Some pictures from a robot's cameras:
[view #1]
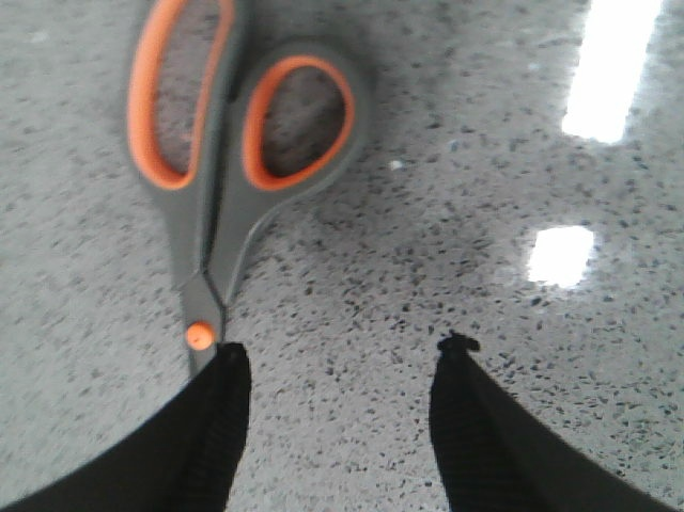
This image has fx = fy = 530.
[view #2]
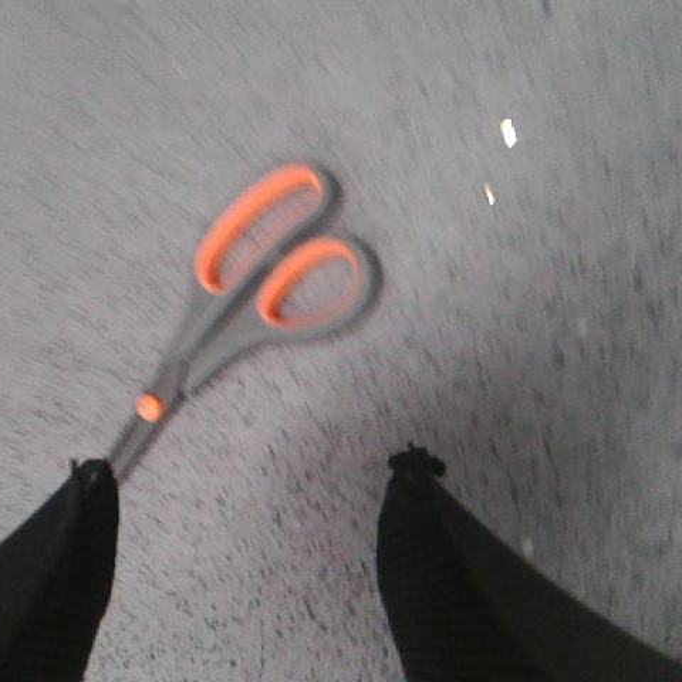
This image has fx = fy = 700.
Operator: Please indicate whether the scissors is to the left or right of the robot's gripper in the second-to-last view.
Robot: Left
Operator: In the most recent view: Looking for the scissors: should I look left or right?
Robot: Left
